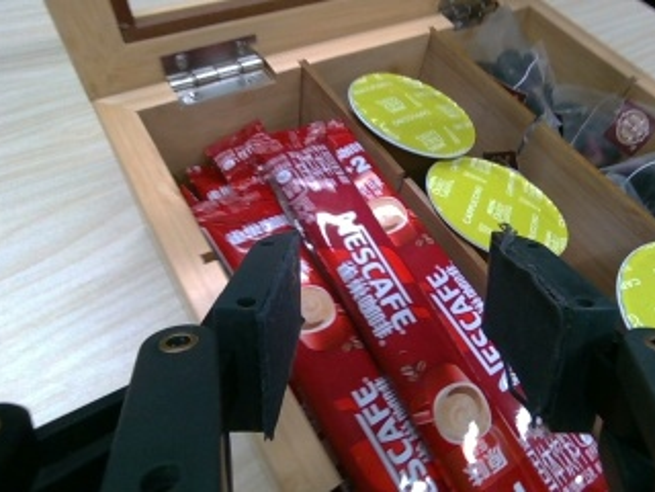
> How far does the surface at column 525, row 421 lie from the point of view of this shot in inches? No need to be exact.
Approx. 4 inches.
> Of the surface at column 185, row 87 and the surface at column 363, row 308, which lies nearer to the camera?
The surface at column 363, row 308.
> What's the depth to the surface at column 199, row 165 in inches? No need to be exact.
Approx. 7 inches.
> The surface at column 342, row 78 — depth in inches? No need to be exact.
Approx. 8 inches.
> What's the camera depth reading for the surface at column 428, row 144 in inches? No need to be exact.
Approx. 6 inches.
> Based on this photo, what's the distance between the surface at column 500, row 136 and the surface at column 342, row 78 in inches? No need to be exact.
Approx. 3 inches.
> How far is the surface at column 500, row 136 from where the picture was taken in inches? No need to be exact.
Approx. 8 inches.
